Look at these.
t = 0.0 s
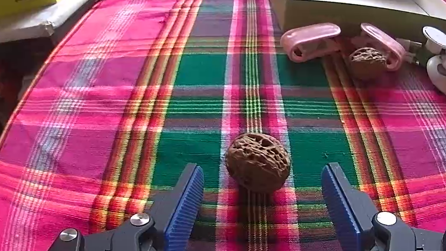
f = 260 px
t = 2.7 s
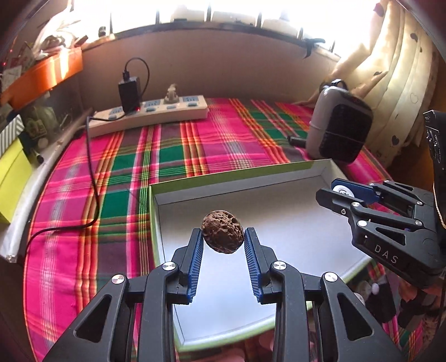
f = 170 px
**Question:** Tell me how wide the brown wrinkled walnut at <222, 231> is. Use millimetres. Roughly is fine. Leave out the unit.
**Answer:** 30

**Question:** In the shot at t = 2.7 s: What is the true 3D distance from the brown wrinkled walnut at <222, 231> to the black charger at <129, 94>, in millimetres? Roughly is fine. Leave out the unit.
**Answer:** 308

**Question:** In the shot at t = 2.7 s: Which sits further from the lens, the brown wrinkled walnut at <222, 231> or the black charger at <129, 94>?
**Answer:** black charger

